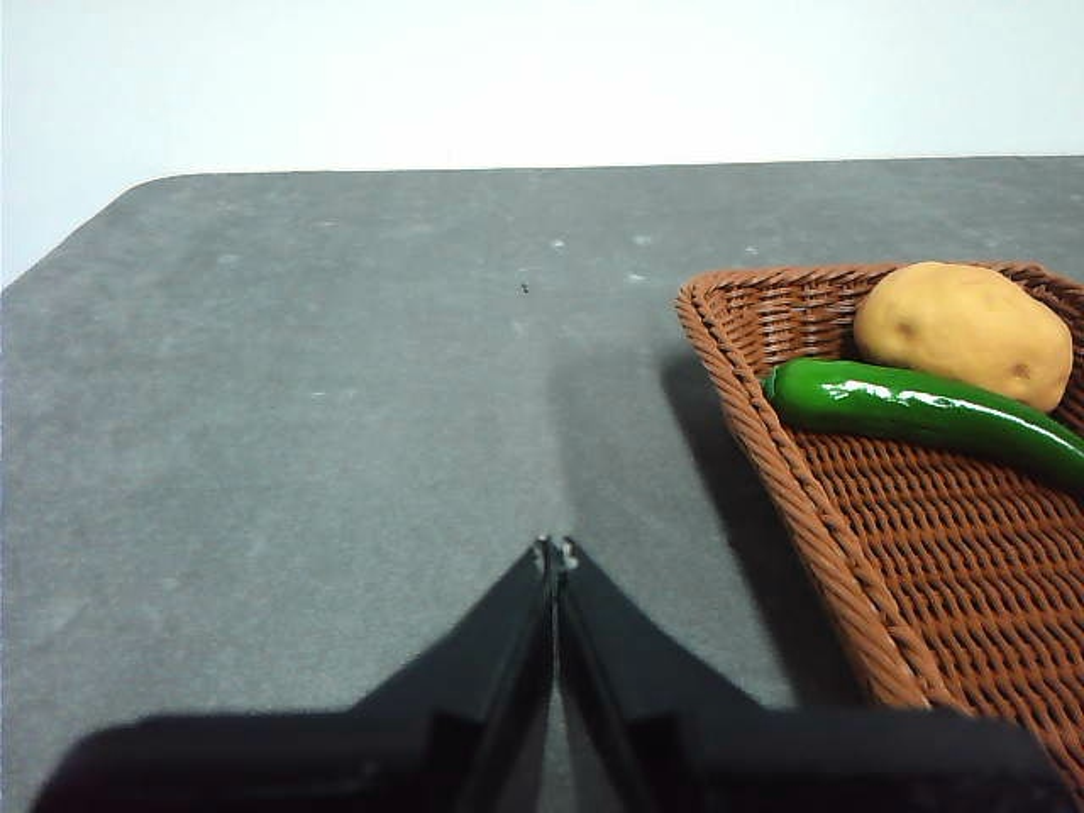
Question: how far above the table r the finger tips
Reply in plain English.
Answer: To bring its tips level with the table, the hand must descend 117 millimeters.

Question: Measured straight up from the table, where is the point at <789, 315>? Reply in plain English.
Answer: The point at <789, 315> is 42 millimeters above the table.

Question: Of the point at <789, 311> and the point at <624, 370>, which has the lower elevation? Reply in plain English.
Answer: The one that's lower is the point at <624, 370>.

